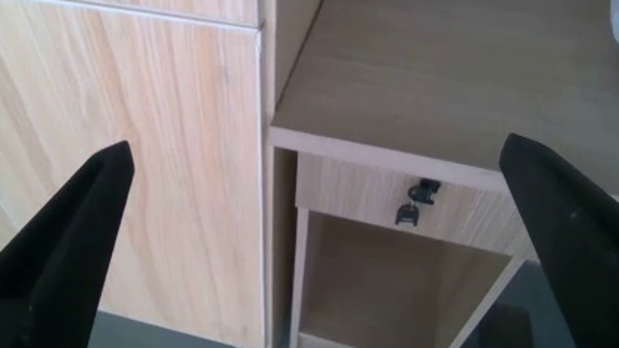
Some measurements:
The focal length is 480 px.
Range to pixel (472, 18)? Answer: About 66.0 cm
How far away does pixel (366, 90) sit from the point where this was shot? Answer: About 55.5 cm
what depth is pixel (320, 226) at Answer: About 75.2 cm
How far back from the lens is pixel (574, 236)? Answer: About 10.3 cm
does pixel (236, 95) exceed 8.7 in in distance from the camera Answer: Yes
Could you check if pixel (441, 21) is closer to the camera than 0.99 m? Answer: Yes
